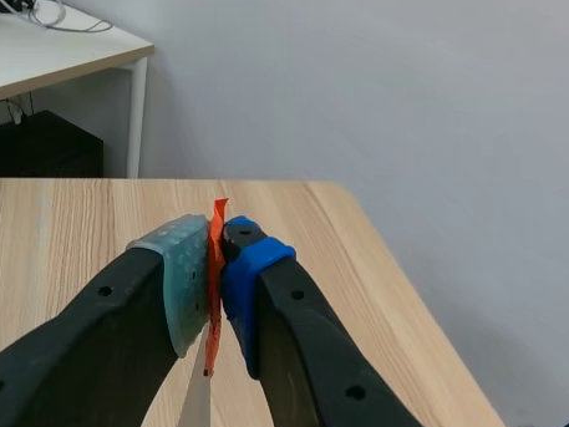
sensor-to-surface at (x=400, y=143) distance = 99 cm
the surface at (x=443, y=106) camera depth = 92 cm
the surface at (x=76, y=32) depth estimate = 113 cm
Euclidean the surface at (x=163, y=100)–the surface at (x=41, y=74) = 36 cm
the surface at (x=35, y=120) depth (from camera) = 127 cm
